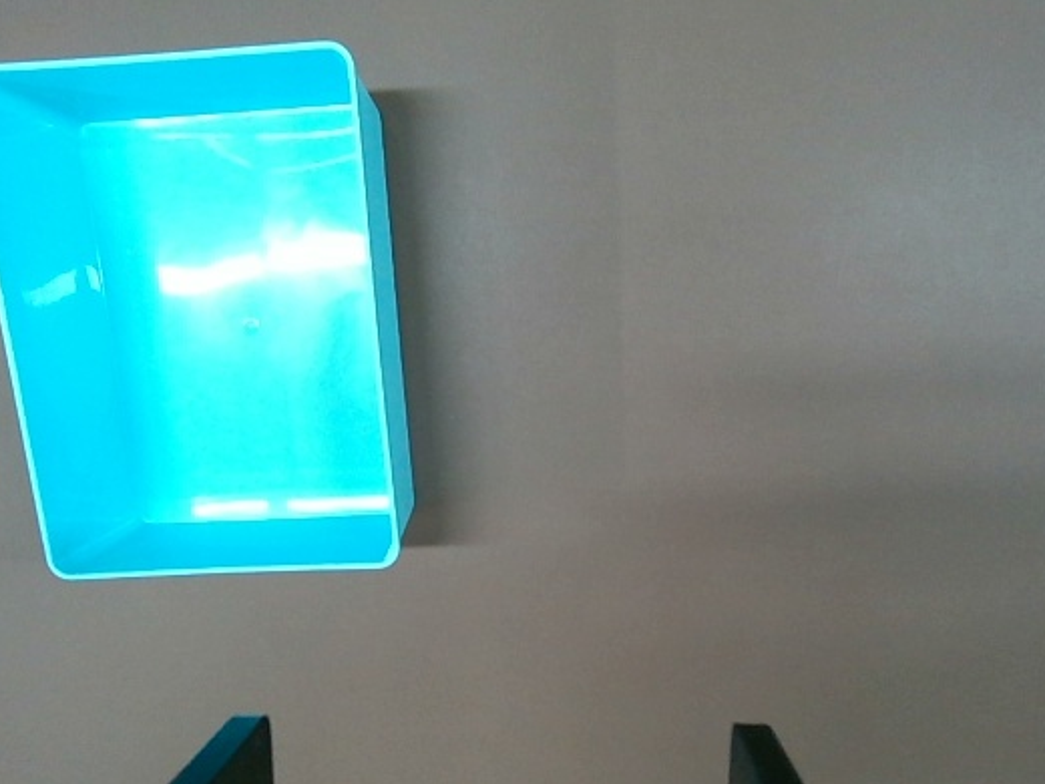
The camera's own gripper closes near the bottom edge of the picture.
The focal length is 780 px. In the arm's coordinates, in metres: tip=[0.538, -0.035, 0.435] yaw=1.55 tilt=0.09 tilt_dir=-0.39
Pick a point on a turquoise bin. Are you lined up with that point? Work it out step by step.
Turquoise bin: at (384, 324)
Going straight down, the gripper lands at: (556, 456)
Offset right in the image ≈ -0.111 m
Offset up in the image ≈ 0.101 m
Image right, in the arm's axes = (cos(yaw), sin(yaw)) = (cos(1.55), sin(1.55)) = (0.021, 1.000)
Image up, in the arm's axes = (-sin(yaw), cos(yaw)) = (-1.000, 0.021)
Move = offset right * image right + offset up * image up = -0.111 * (0.021, 1.000) + 0.101 * (-1.000, 0.021) = (-0.103, -0.109) m
Goal = tip + move = (0.538, -0.035) + (-0.103, -0.109) = (0.435, -0.144) m
Length of the move = sqrt((-0.103)^2 + (-0.109)^2) = 0.150 m
Lined up (within 0.02 m)? 0.150 >= 0.02, so no
